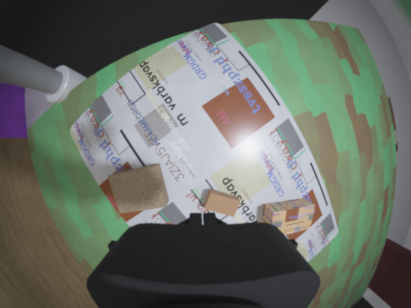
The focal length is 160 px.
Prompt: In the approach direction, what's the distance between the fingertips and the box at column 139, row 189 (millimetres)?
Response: 131 mm.

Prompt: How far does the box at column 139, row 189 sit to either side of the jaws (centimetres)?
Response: Left: 10.0 cm.

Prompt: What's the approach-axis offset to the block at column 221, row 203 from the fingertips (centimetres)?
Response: 14.4 cm.

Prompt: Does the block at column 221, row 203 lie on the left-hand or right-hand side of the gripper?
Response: Right.

